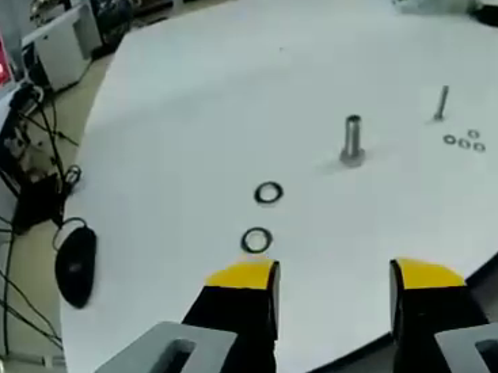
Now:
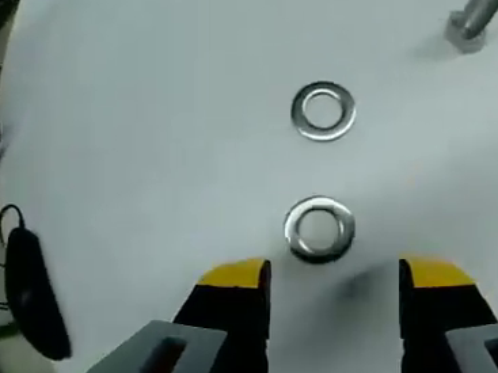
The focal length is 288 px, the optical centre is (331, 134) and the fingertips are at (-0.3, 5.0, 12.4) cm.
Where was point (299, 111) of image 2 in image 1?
[257, 195]
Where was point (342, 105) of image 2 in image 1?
[278, 192]
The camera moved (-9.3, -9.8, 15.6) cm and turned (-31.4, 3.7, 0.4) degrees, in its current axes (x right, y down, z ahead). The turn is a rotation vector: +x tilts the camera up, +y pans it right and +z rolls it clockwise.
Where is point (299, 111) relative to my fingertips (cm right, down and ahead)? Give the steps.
In image 1: (257, 195)
Lens distortion: too large to triangulate
Depth by eye ≈ 16.6 cm
Right of the camera = (x - centre x) * depth / focal length = (299 - 331) * 16.6 / 288 = -1.8 cm
Down from the camera = (y - centre y) * depth / focal length = (111 - 134) * 16.6 / 288 = -1.3 cm
From the fingertips = (right, down, depth) - fingertips = (-1.8, -1.3, 16.6) - (-0.3, 5.0, 12.4) = (-1.5, -6.3, 4.2) cm
Between the fingers? no
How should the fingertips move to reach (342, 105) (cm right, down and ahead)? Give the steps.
In image 1: (278, 192)
Lens distortion: small
Without the rotation = (278, 192) rotated by (31.4, -3.7, -0.4) degrees = (255, 29)
Disparity in x = 255 - 342 = -87 px
Pixels from centre = 255 - 331 = -76 px
Depth = (focal length * move right - pixels from centre * move ahead) / disparity = (288 * (-9.3) - (-76) * 15.6) / (-87) = (-2678.4 - (-1185.6)) / (-87) = -1492.8 / (-87) = 17.2 cm
Right of the camera = (x - centre x) * depth / focal length = (342 - 331) * 17.2 / 288 = 0.7 cm
Down from the camera = (y - centre y) * depth / focal length = (105 - 134) * 17.2 / 288 = -1.7 cm
From the fingertips = (right, down, depth) - fingertips = (0.7, -1.7, 17.2) - (-0.3, 5.0, 12.4) = (1.0, -6.7, 4.8) cm
Between the fingers? no
